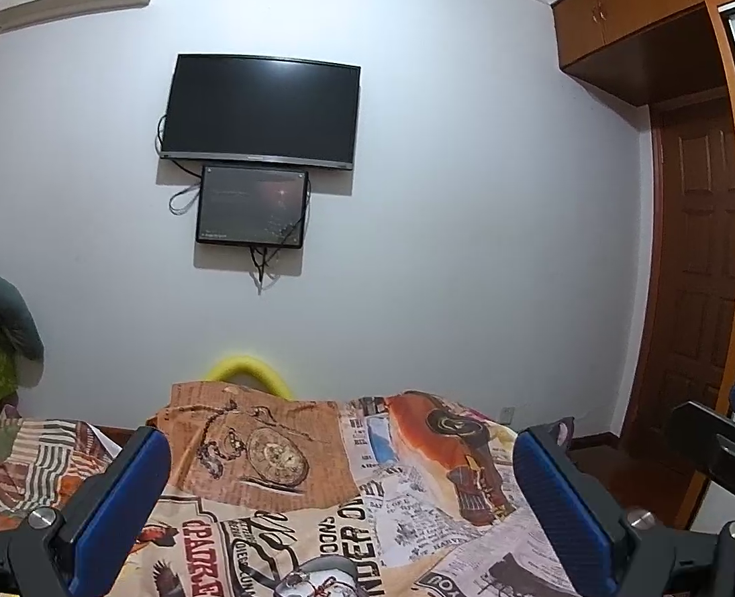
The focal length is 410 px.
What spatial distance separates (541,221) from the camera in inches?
71.27

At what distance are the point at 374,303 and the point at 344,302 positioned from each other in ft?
0.405

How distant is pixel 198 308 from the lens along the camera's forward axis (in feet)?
4.890

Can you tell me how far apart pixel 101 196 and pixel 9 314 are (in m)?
0.596

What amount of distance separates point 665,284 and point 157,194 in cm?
247.3

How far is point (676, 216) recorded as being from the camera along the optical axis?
5.683 feet

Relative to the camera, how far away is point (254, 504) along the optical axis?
0.612m

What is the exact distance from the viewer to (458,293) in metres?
1.743

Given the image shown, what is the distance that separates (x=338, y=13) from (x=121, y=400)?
188.7 centimetres

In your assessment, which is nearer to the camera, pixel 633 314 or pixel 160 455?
pixel 160 455

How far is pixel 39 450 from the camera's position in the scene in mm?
755

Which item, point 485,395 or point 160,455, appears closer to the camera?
point 160,455

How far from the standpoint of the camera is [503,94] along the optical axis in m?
1.699

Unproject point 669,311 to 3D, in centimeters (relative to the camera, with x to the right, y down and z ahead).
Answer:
(161.8, 5.2, 176.9)

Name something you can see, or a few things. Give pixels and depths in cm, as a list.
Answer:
- newspaper-print bedspread (475, 552): 43.1 cm

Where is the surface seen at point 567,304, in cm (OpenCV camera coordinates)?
(100.6, 2.5, 190.1)

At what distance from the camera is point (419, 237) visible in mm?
1671

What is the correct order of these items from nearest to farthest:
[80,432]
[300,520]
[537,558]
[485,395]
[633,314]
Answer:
[537,558], [300,520], [80,432], [485,395], [633,314]
